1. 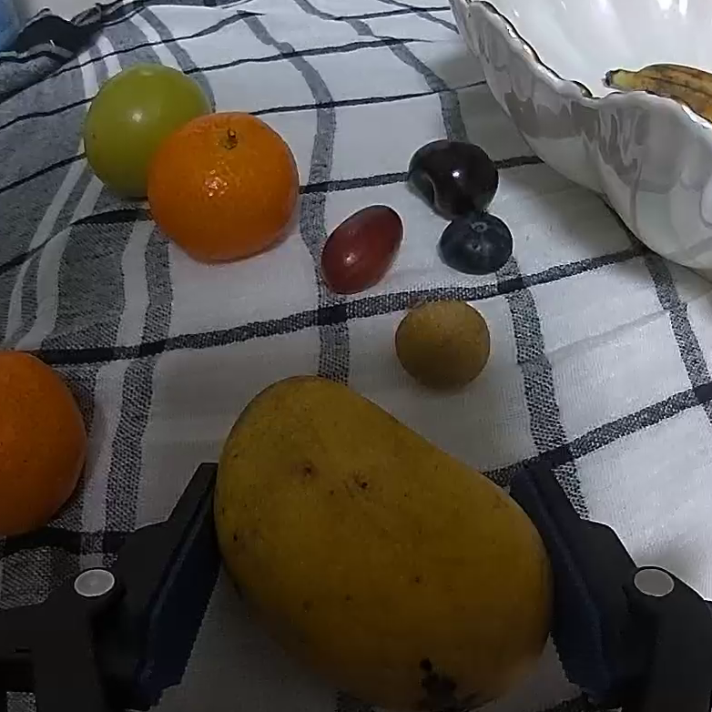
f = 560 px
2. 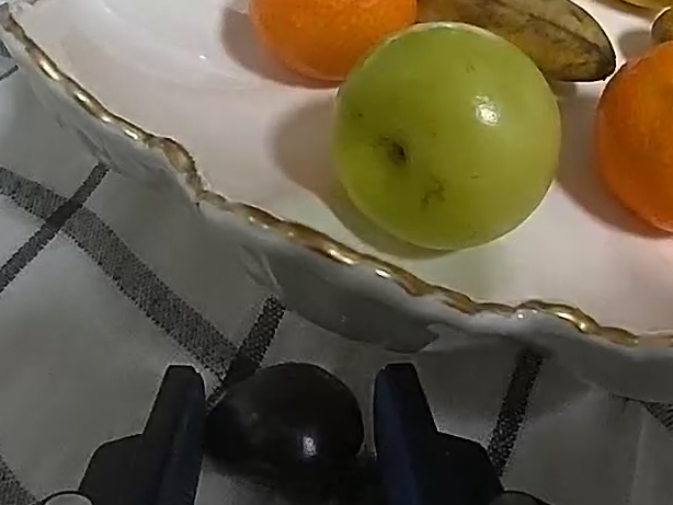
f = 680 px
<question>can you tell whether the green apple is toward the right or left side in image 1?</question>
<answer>Left</answer>
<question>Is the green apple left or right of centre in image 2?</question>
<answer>Right</answer>
